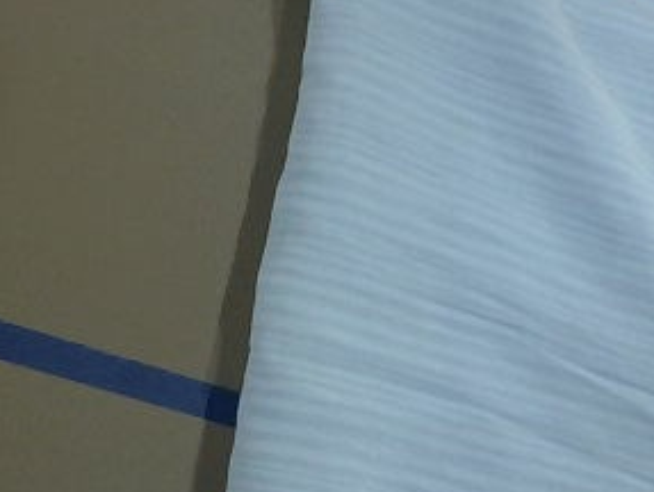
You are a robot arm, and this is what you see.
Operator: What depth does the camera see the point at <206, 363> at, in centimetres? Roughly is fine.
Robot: Somewhere near 30 centimetres.
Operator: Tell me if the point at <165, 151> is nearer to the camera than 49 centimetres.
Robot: yes
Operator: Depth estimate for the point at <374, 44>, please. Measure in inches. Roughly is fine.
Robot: The point at <374, 44> sits about 13 inches away.
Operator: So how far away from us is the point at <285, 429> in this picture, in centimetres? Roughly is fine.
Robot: It's roughly 30 centimetres from the lens.
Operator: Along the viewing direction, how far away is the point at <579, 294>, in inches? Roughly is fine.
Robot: It's 14 inches away.
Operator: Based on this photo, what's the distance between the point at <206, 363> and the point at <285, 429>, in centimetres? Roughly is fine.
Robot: Approximately 3 centimetres.
